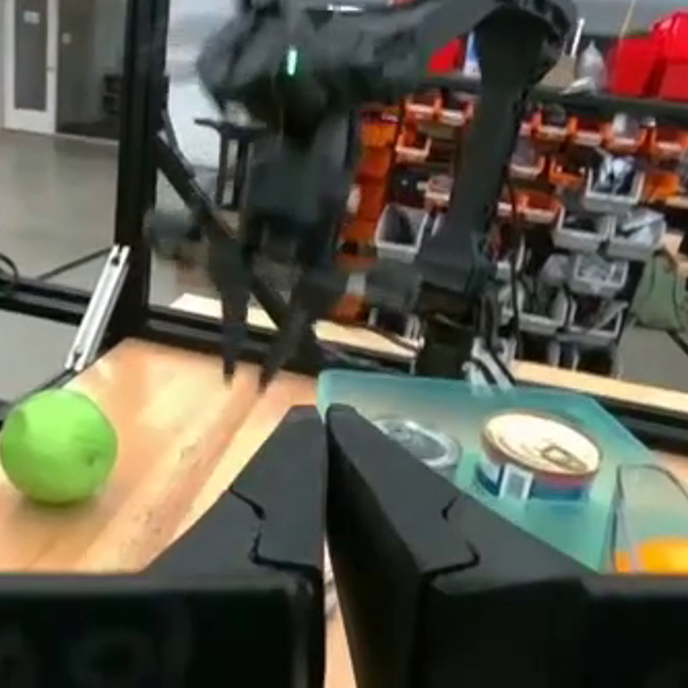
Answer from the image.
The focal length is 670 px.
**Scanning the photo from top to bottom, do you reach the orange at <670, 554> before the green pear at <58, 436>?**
no

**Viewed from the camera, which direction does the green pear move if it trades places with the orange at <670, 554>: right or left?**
right

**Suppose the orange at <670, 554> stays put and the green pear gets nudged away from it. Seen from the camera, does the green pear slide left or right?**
left

